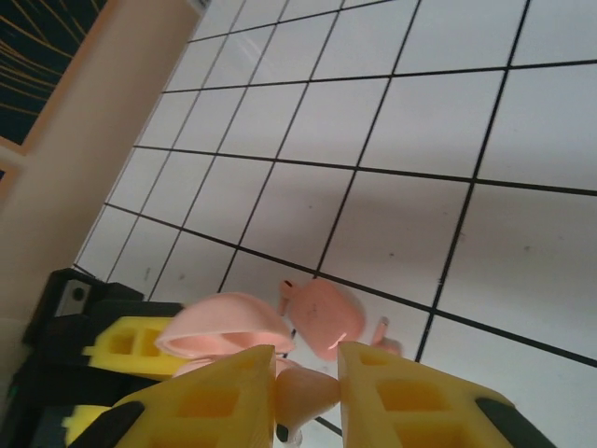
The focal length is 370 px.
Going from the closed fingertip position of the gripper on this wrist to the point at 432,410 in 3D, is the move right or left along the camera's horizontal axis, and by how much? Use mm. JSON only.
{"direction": "right", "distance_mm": 23}

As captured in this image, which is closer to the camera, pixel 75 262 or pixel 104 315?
pixel 104 315

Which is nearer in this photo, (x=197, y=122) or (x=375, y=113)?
(x=375, y=113)

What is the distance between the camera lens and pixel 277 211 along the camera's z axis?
1.192ft

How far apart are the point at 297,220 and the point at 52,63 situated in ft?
1.561

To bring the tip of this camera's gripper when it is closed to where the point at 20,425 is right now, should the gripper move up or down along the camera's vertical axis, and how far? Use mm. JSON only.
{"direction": "down", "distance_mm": 36}

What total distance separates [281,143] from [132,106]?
0.375m

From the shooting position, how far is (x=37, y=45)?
0.524 metres

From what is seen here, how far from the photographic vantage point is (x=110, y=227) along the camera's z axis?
1.726 ft

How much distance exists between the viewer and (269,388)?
7.7 cm

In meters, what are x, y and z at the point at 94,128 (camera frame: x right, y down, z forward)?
(-0.331, -0.162, 0.595)

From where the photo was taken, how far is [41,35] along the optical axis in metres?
0.526

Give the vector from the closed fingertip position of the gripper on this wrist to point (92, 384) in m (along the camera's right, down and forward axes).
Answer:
(-0.089, 0.032, 0.061)

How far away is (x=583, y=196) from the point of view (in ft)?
0.751

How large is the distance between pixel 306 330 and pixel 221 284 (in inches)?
4.87

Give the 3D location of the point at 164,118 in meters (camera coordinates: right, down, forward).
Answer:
(-0.204, -0.168, 0.561)

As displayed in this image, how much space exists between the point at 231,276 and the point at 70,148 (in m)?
0.401

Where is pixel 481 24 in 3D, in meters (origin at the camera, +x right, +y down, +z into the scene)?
(0.159, -0.176, 0.316)

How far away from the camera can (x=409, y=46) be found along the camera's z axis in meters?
0.351

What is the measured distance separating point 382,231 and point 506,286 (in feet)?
0.314

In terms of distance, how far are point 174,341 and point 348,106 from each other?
0.303 metres

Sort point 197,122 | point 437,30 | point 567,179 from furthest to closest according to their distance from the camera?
point 197,122, point 437,30, point 567,179

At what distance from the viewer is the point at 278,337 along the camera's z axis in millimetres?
112

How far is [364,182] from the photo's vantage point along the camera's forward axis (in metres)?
0.321

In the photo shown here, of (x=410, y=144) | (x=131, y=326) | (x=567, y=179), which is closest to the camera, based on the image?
(x=131, y=326)

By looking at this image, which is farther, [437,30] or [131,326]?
[437,30]

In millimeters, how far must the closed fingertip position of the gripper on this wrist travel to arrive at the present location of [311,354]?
205
